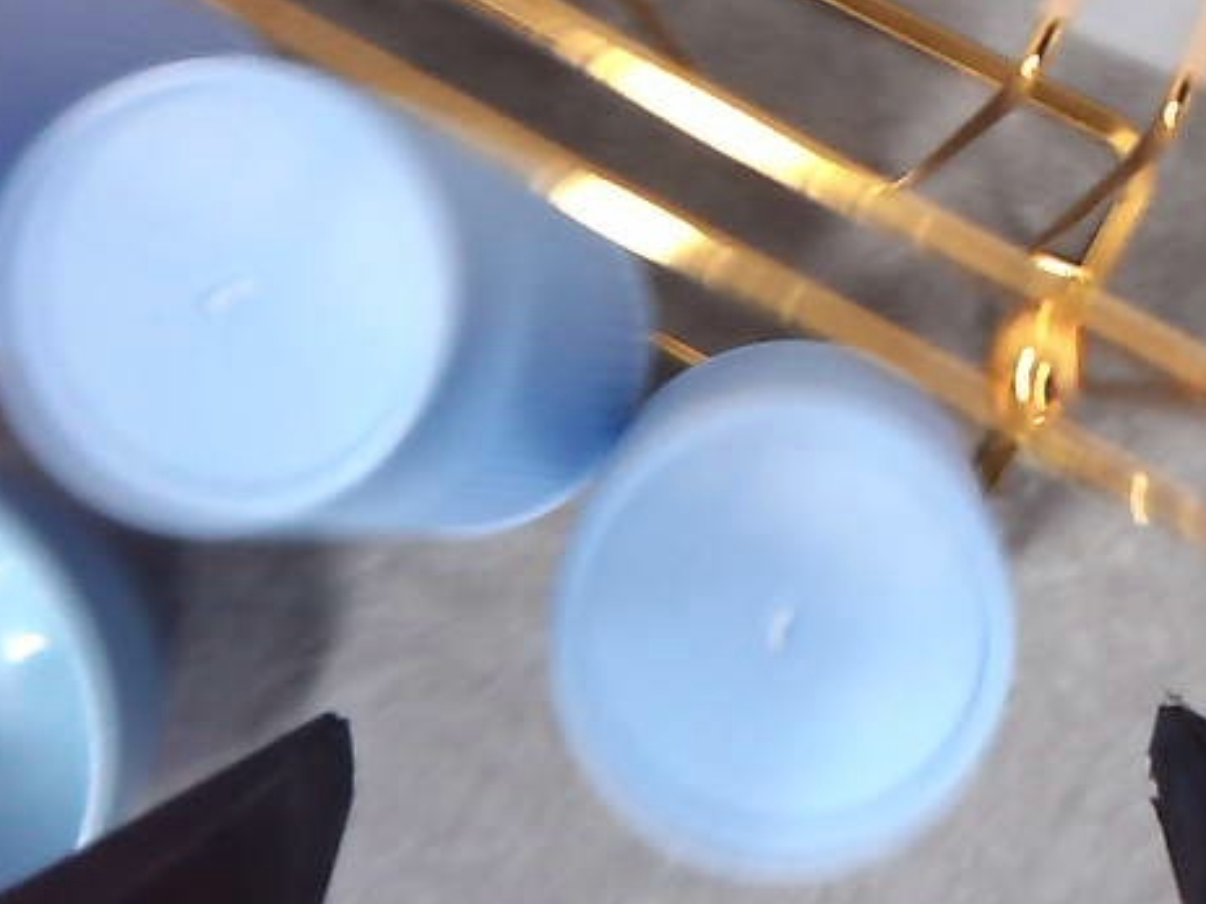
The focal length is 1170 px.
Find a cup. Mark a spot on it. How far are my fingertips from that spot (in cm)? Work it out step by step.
Where the fingertips would meet: at (762, 750), depth ≈ 12.3 cm
Cup: at (787, 634), depth ≈ 14.0 cm
Ahead = object depth - fingertip depth = 14.0 - 12.3 = 1.7 cm
Right of the fingertips ≈ 0.3 cm
Down from the fingertips ≈ -1.0 cm
Total distance = √(ahead² + right² + down²) = √(1.7² + 0.3² + (-1.0)²) = 2.0 cm
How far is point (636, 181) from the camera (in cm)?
27.8
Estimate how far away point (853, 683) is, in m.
0.14
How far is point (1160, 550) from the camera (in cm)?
27.5
